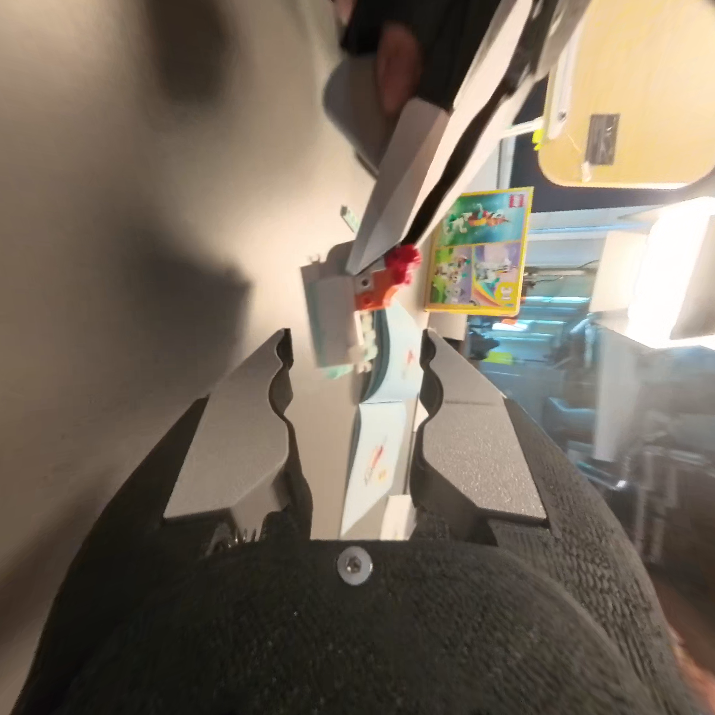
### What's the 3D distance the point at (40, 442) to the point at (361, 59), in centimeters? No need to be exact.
17 centimeters

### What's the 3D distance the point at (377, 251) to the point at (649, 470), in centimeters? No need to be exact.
528 centimeters

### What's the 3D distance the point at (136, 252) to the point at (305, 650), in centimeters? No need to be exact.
11 centimeters

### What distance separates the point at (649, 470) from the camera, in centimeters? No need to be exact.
371 centimeters

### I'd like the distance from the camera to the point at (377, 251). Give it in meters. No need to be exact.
0.13 meters

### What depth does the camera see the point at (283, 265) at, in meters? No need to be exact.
0.17 meters

